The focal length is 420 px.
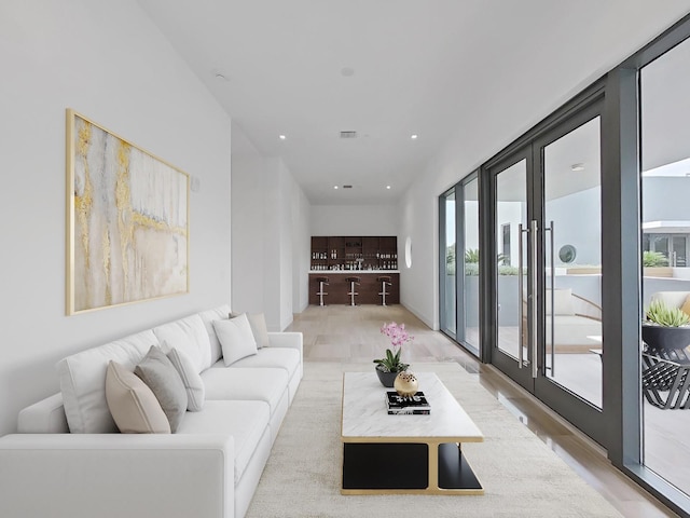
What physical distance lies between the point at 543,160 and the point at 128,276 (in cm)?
350

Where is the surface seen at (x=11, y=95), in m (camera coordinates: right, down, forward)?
(-1.54, -0.75, 1.92)

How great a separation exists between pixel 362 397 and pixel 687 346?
74.3 inches

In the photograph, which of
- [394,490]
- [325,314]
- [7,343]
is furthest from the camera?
[325,314]

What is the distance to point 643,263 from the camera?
2486 mm

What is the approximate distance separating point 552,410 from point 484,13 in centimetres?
320

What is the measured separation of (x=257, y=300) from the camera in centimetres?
722

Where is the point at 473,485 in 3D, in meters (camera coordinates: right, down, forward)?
(0.71, 1.25, 2.30)

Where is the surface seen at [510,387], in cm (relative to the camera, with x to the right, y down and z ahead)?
(164, 128, 412)

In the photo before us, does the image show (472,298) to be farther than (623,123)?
Yes

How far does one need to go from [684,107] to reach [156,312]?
12.2 ft

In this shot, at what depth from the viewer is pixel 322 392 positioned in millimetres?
3986

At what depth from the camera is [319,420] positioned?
3.29 metres

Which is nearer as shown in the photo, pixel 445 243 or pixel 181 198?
pixel 181 198

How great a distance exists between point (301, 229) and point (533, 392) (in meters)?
7.81

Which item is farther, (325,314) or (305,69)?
(325,314)

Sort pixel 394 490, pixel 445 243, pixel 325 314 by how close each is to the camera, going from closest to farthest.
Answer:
pixel 394 490, pixel 445 243, pixel 325 314

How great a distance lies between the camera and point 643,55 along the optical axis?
7.61 ft

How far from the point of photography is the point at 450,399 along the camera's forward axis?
272 cm

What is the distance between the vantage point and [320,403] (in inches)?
145

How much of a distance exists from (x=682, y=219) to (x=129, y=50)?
3.63 metres

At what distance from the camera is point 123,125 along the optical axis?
2.86 meters

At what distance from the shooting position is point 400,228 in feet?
40.5
